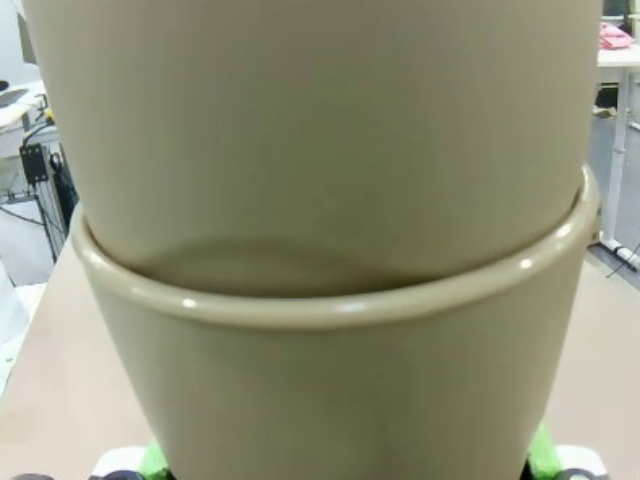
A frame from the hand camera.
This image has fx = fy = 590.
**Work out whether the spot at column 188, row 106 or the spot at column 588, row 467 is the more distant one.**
the spot at column 588, row 467

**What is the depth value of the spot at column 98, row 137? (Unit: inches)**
2.5 inches or so.

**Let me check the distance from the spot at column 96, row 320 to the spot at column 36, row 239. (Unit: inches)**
I'd say 81.8 inches.

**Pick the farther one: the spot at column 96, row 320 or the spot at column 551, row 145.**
The spot at column 96, row 320 is farther.

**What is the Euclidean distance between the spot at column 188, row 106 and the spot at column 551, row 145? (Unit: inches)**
I'd say 1.6 inches.

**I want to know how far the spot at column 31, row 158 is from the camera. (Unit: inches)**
88.6 inches.

